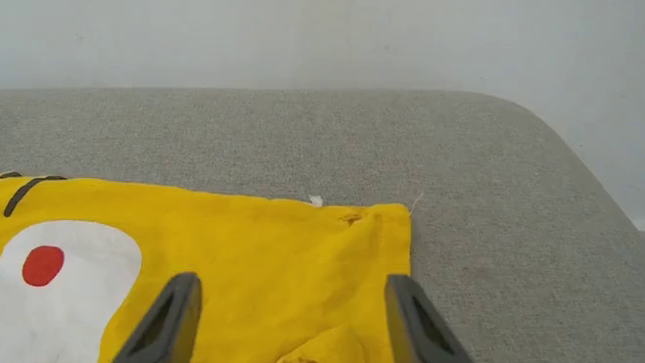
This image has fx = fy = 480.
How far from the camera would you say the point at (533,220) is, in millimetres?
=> About 323 millimetres.
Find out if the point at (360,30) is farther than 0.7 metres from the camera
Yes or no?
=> No.
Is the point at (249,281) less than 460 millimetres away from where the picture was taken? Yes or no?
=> Yes.
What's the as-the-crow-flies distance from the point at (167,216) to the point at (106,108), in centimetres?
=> About 16.3 centimetres.
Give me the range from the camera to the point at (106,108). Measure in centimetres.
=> About 38.8 centimetres.
